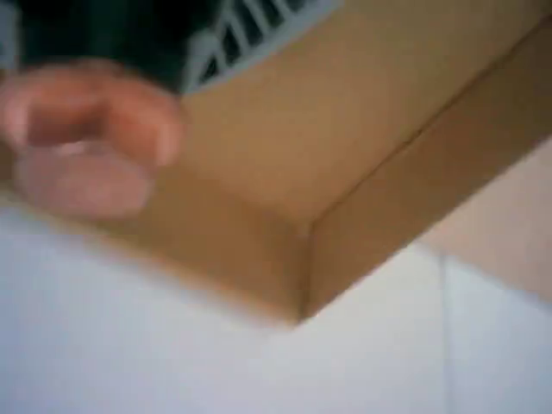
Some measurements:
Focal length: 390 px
- which one is more distant the spot at (256, 178) or the spot at (393, 47)
A: the spot at (393, 47)
B: the spot at (256, 178)
- B
- As seen in the photo, which lies farther from the camera: the spot at (454, 40) or the spot at (351, 247)?
A: the spot at (351, 247)
B: the spot at (454, 40)
- A
- Estimate how far from the lens the spot at (284, 241) is.
A: 26.8 cm
B: 15.2 cm
- A
- Estimate the real-world distance between the spot at (305, 219) and the spot at (351, 247).
A: 5.1 cm
B: 10.6 cm
- A
- Work out how far the spot at (286, 251) is from the camera's viewpoint.
A: 58.6 cm
B: 26.5 cm
C: 39.4 cm
- B
